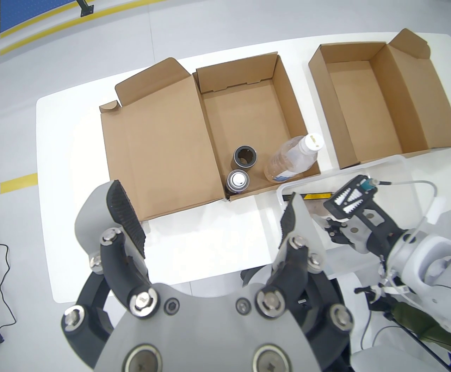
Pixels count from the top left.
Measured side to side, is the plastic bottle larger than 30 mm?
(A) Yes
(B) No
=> (A)
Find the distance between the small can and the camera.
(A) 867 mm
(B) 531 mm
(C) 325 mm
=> (C)
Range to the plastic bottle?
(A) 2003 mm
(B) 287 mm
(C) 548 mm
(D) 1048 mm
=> (B)
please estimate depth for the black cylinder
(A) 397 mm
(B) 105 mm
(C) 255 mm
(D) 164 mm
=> (A)
